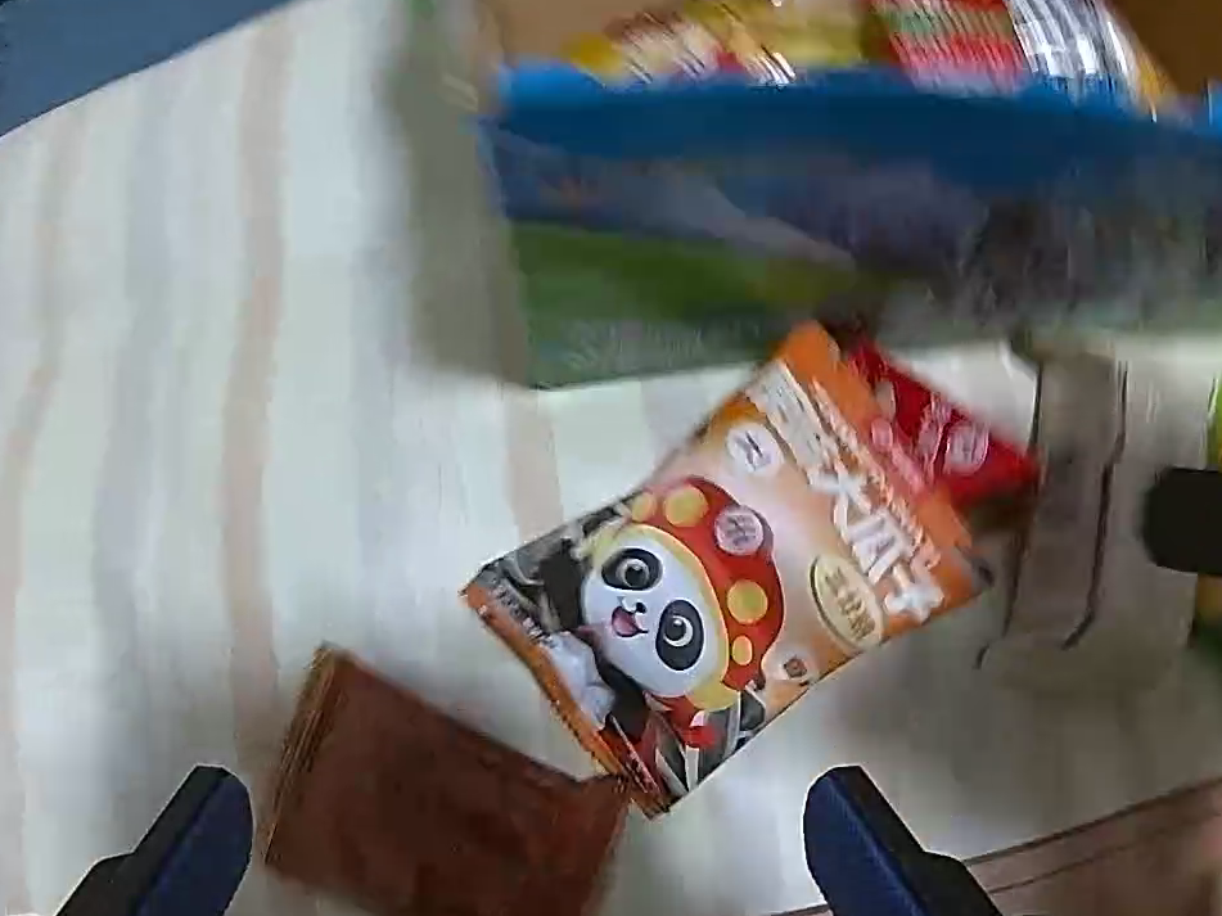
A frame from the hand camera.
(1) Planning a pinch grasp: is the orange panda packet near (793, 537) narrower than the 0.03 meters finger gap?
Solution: No
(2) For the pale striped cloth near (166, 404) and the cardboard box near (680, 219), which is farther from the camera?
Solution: The pale striped cloth
